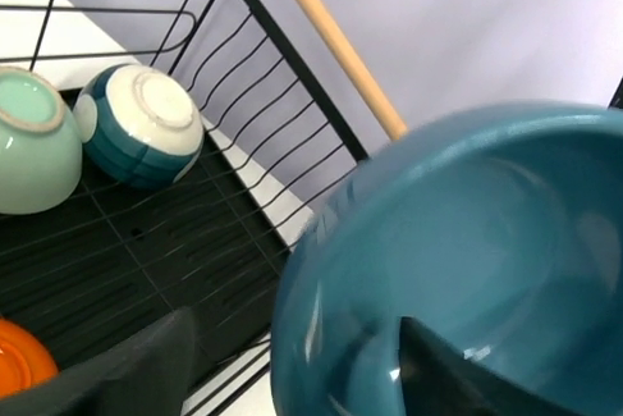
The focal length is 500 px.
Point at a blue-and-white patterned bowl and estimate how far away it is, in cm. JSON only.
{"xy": [136, 115], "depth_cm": 41.4}
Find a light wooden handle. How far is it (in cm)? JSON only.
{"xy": [338, 39], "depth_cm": 46.3}
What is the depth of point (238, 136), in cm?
65.0
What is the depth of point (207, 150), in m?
0.553
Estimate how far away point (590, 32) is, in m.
0.505
